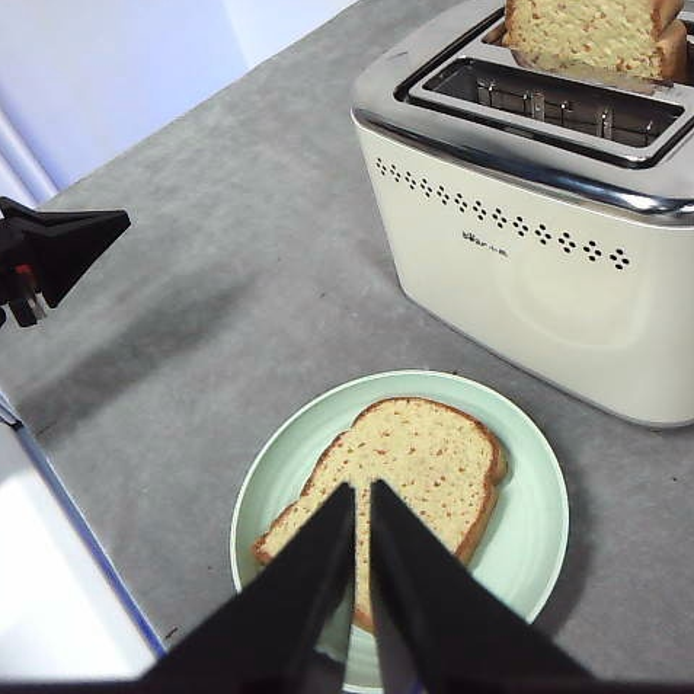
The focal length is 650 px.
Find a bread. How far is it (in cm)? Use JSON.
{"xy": [630, 35], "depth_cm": 33.3}
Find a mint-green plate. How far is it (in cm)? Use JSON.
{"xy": [517, 559], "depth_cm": 37.0}
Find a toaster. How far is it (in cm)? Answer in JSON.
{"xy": [607, 229], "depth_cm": 29.3}
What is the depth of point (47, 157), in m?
1.359
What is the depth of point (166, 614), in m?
0.404
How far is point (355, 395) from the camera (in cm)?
45.3
